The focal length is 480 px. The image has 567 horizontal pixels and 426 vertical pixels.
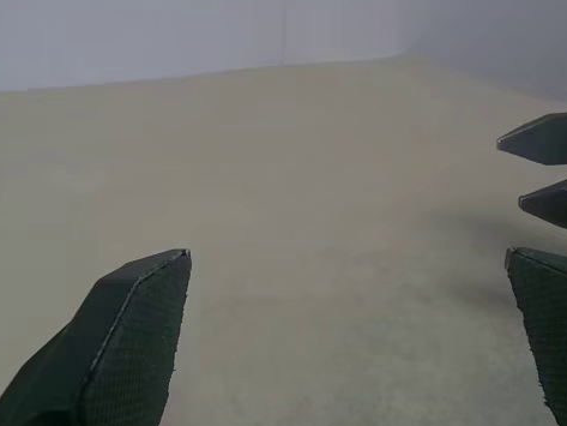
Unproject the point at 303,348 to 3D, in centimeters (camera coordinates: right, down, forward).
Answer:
(0.8, 5.6, 19.3)

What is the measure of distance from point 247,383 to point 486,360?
99 mm

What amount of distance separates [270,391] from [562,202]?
0.430 feet

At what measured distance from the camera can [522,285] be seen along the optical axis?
0.093 meters

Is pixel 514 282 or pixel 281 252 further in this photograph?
pixel 281 252

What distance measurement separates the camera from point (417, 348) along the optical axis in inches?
7.73

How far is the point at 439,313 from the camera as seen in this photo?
21.6 cm

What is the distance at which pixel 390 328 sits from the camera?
207 millimetres

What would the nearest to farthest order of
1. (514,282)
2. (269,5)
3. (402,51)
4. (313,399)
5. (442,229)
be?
1. (514,282)
2. (313,399)
3. (442,229)
4. (269,5)
5. (402,51)

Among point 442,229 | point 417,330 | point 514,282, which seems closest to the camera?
point 514,282

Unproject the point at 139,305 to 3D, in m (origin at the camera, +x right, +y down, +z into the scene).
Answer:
(-0.023, 0.015, 0.076)

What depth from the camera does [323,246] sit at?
26.2cm

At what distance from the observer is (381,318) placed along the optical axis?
0.695ft

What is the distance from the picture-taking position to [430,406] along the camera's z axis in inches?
6.71

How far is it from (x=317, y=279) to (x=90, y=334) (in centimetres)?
17.5

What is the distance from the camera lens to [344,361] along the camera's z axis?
0.187 meters

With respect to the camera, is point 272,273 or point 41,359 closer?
point 41,359

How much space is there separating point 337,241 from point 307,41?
1.609ft

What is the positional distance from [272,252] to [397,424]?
0.376 feet

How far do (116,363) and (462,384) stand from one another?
0.153 m

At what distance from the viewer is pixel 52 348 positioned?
0.064m

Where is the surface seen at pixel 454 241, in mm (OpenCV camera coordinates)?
(99, 17, 269)

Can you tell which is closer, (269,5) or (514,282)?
(514,282)
